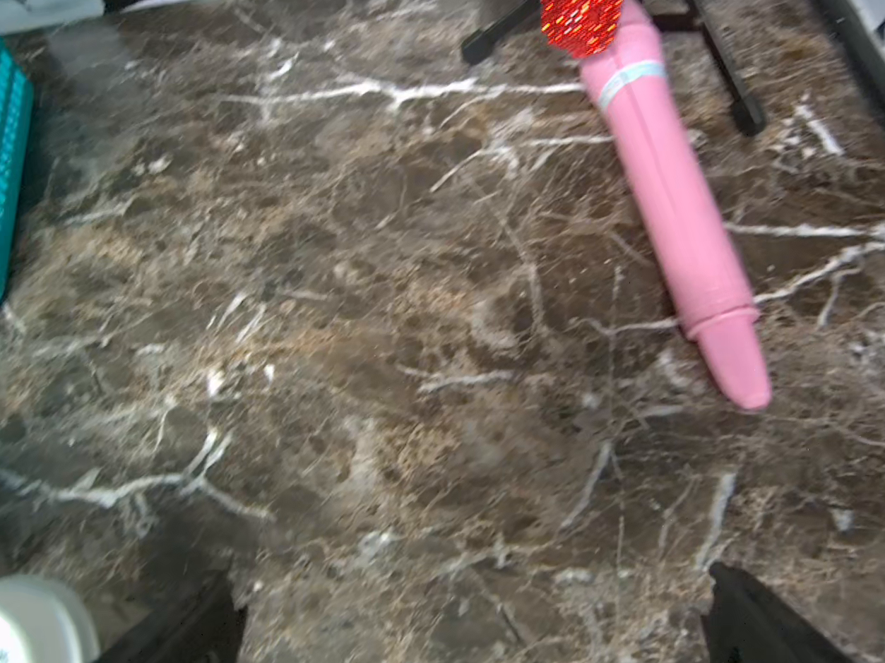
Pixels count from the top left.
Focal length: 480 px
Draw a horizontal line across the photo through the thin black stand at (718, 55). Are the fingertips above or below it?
below
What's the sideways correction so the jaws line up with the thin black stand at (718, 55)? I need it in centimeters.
right: 14.1
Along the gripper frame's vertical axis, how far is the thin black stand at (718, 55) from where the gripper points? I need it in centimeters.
up: 9.0
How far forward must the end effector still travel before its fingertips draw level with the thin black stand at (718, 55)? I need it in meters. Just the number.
0.241
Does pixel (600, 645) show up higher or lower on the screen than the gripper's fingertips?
lower
